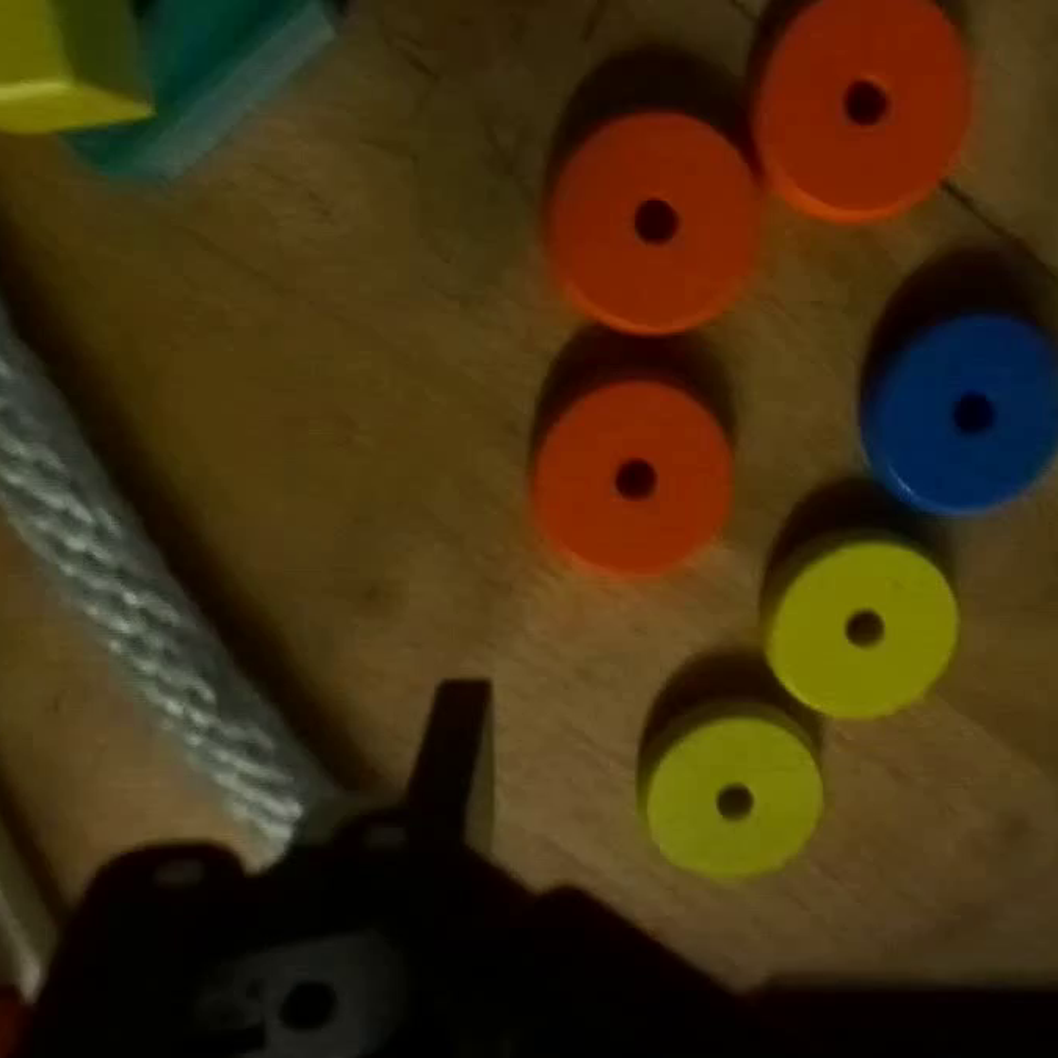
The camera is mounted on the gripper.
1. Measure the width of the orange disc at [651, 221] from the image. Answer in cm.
3.4
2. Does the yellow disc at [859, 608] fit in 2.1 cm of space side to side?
no
